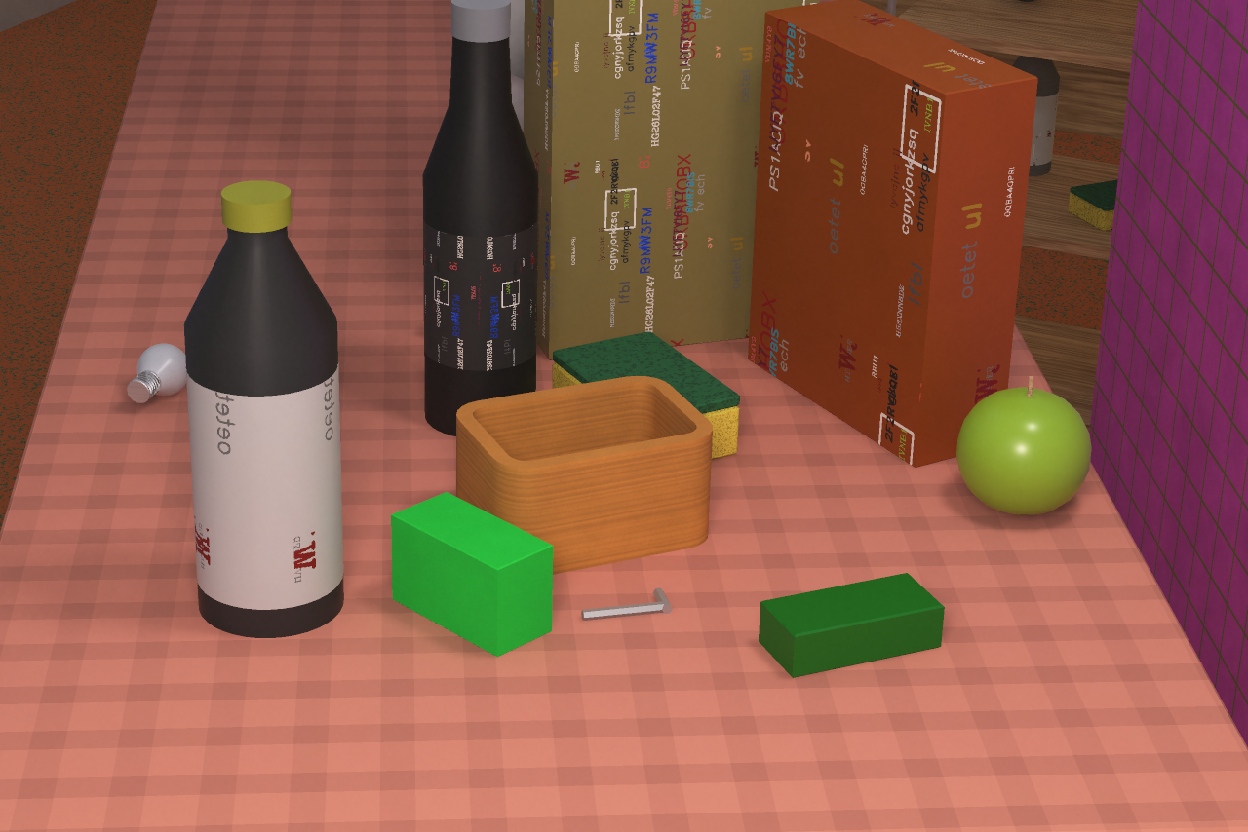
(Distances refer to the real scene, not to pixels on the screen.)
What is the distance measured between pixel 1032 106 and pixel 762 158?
17.6 cm

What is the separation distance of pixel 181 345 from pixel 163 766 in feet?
1.441

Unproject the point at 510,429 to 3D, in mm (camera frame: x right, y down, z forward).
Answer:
(-56, 7, 1279)

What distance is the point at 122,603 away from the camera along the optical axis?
3.941ft

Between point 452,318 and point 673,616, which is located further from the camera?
point 452,318

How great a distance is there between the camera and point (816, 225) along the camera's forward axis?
54.48 inches

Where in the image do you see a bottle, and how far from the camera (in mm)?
(264, 429), 1131 mm

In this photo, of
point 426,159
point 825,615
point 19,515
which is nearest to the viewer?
point 825,615

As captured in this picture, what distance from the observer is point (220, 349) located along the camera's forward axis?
1.117m

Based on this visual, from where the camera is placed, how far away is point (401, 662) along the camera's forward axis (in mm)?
1159

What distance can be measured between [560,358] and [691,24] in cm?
19.7

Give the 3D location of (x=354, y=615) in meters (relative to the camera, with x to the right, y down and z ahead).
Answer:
(-0.125, 0.093, 1.197)

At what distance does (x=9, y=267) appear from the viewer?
11.598 feet

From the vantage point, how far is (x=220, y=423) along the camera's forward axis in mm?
1133

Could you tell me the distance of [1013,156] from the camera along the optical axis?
4.274 ft

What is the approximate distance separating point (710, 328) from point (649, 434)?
194mm

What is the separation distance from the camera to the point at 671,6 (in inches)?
55.02

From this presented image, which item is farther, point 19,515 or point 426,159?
point 426,159
